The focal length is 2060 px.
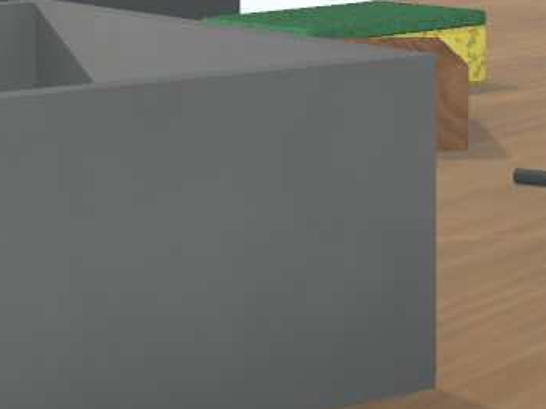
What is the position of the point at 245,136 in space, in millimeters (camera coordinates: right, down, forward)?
(-5, -12, 376)

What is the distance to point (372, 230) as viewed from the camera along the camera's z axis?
39.7cm

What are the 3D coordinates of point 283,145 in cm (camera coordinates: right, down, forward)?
(0.2, -1.1, 38.2)

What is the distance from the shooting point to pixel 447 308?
0.476 meters

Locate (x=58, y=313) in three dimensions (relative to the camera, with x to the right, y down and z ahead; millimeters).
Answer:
(-37, 19, 359)

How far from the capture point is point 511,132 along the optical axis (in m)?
0.728

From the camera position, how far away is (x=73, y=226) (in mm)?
358

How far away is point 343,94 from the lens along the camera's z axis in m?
0.388

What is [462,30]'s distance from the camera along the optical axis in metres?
0.841

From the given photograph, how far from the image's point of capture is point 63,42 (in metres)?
0.506

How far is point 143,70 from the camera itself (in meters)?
0.476

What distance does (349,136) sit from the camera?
0.390 metres
